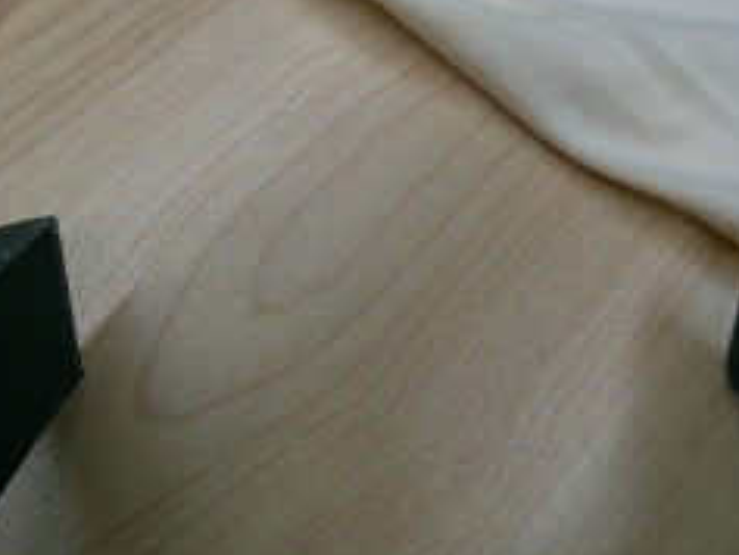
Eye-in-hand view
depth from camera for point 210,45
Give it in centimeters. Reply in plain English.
11.5 centimeters from the camera.

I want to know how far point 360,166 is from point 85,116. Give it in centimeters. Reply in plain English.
Roughly 4.7 centimeters in a straight line.

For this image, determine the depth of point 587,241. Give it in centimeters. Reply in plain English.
Roughly 10.4 centimeters.

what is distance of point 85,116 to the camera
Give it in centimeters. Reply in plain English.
Estimated at 10.9 centimeters.

